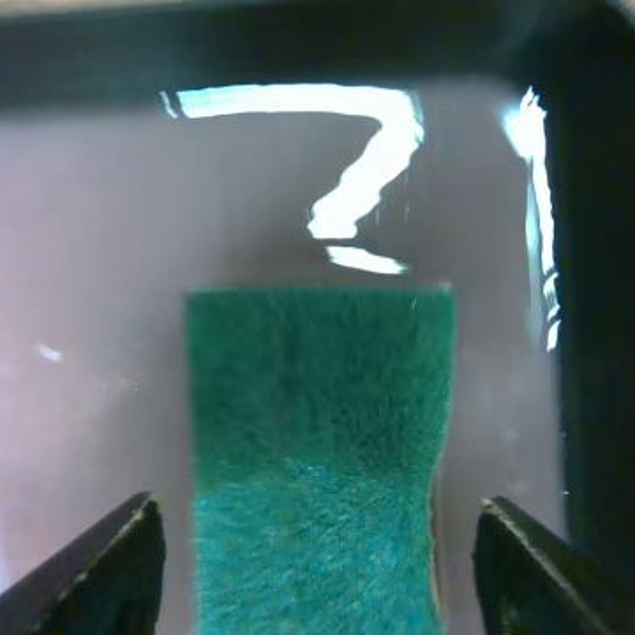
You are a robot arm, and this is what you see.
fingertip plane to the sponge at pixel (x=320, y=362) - 29 millimeters
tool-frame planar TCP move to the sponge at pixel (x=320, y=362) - 0 millimeters right and 15 millimeters up
